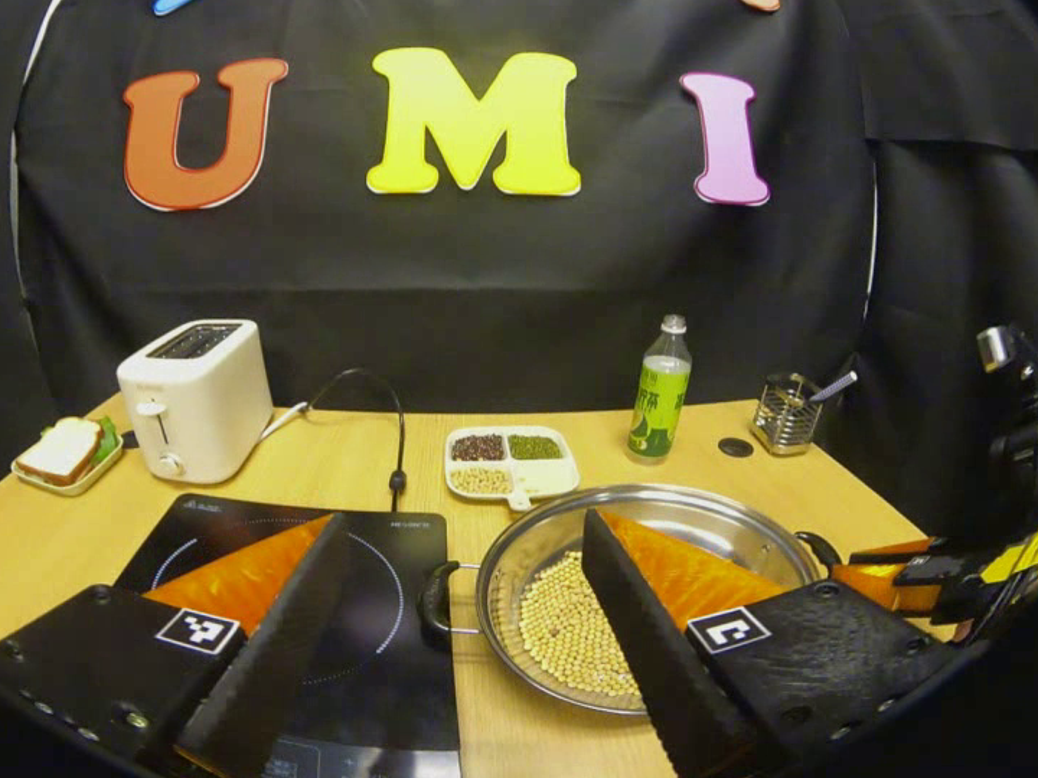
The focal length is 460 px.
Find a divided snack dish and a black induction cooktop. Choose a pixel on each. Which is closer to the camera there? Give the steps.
Divided snack dish: pixel (489, 451), depth ≈ 49.7 cm
Black induction cooktop: pixel (368, 660), depth ≈ 20.1 cm
Comparison: 20.1 < 49.7
Closer to the camera: black induction cooktop
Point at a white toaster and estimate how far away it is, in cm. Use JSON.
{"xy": [195, 376], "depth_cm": 38.7}
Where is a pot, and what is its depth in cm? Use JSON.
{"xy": [694, 516], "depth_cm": 32.7}
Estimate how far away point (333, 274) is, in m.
0.68
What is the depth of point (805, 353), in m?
0.72
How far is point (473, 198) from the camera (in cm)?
67.5
